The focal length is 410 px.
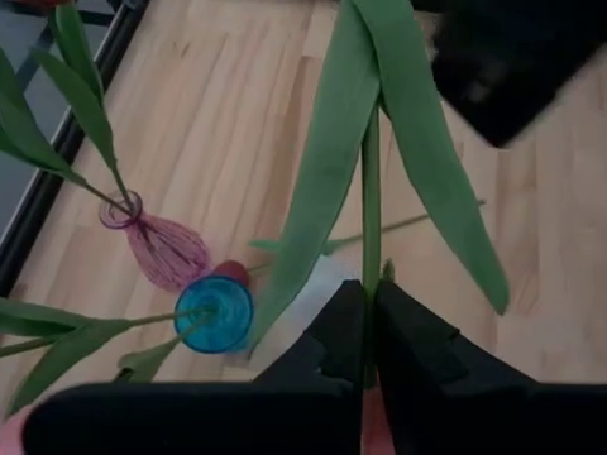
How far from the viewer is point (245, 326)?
362 mm

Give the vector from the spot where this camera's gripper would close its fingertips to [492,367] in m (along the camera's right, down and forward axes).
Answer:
(0.010, 0.001, -0.048)

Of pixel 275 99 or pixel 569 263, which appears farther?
pixel 275 99

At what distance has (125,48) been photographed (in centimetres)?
59.5

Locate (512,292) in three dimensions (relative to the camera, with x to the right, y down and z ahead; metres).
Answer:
(0.225, 0.070, 0.422)

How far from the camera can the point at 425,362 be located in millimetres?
64

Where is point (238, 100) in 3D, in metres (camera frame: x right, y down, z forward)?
(-0.085, -0.167, 0.547)

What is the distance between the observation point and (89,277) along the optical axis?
0.467m

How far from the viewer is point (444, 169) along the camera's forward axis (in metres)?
0.103

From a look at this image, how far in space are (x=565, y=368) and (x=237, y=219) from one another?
38.3cm

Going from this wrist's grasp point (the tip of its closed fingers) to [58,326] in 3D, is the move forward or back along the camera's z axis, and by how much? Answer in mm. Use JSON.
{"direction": "forward", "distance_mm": 104}

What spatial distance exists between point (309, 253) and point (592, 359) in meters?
0.423

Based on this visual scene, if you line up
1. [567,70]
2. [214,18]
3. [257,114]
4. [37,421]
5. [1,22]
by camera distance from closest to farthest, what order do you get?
[37,421] < [567,70] < [257,114] < [214,18] < [1,22]

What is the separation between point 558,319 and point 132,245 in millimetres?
432

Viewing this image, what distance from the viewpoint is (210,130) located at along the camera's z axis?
533mm

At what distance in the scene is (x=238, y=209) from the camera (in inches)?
19.15

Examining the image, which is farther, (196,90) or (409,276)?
(196,90)

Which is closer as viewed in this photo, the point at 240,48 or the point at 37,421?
the point at 37,421

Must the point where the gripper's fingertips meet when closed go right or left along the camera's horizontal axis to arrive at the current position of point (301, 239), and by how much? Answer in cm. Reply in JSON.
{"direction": "left", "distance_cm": 1.9}

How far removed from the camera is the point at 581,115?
0.499 m

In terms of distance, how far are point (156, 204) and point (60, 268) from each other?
12.4cm

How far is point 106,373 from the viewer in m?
0.426

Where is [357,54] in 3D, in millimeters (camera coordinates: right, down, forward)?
(13, -43, 101)

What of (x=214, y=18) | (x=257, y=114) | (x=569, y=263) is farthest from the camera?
(x=214, y=18)

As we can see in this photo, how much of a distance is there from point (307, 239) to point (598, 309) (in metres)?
0.439

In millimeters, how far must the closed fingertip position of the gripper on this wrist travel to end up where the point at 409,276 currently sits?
346
